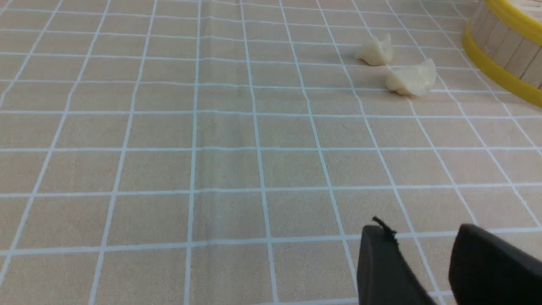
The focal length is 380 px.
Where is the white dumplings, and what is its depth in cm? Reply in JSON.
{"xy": [375, 51], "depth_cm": 38.9}
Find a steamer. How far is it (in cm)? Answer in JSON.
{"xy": [503, 46], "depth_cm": 38.0}
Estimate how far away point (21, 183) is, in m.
0.243
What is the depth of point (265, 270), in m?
0.221
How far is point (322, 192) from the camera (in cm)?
26.6
